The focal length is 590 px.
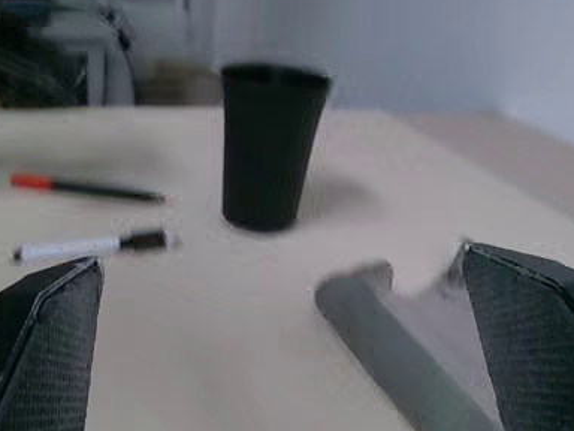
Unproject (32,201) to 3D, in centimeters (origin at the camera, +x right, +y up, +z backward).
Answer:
(-20.4, 1.1, -45.3)

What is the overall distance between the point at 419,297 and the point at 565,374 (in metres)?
0.34

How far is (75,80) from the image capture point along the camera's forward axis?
432 mm

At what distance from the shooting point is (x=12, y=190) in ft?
1.52

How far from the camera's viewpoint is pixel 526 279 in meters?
0.08

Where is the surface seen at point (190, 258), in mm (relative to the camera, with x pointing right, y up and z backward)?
(-69, -31, -415)

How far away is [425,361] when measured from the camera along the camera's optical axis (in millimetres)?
294

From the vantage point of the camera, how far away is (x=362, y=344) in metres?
0.32

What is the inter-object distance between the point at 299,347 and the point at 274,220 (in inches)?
5.33

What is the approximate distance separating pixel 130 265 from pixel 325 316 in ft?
0.45

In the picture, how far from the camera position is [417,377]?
0.955 ft

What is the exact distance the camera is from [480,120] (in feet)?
2.84

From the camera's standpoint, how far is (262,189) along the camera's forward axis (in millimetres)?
437

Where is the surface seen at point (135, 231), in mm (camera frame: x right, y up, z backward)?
(-109, -11, -415)

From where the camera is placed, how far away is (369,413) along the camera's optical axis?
0.30 metres

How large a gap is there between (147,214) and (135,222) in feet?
0.06
